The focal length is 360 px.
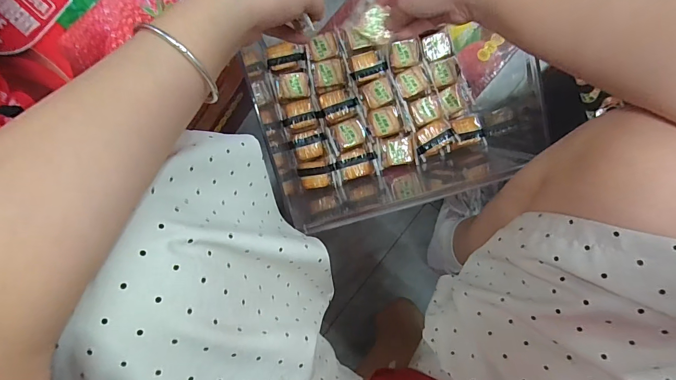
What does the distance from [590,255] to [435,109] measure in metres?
0.34

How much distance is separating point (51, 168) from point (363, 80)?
0.43m

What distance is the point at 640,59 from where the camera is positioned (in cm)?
21.1

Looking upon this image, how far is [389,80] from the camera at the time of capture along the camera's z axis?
0.53m

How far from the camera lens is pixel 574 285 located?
0.777 ft

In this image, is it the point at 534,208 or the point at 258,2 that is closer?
the point at 258,2

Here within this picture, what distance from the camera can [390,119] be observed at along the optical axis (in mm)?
526

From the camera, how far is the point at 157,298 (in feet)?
0.67

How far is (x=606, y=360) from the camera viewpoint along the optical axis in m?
0.23

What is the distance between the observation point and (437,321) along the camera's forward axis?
34.4cm

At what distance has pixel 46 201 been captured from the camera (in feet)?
0.50

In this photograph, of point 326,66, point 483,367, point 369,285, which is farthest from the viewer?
point 369,285

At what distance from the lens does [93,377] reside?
202mm

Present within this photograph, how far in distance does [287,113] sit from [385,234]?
12.02 inches

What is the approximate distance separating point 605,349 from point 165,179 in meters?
0.31

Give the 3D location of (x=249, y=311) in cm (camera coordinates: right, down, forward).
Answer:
(-6.3, 8.7, 25.4)

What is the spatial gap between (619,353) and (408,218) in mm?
468

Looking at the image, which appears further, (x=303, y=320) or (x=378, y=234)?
(x=378, y=234)

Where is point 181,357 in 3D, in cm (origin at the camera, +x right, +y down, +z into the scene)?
(-9.4, 10.0, 21.3)

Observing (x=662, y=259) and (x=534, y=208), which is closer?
(x=662, y=259)

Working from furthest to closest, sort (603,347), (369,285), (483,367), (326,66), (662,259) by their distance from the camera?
(369,285)
(326,66)
(483,367)
(603,347)
(662,259)

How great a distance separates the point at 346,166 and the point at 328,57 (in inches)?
6.50

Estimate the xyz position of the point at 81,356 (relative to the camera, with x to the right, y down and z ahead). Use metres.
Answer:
(-0.143, 0.092, 0.198)
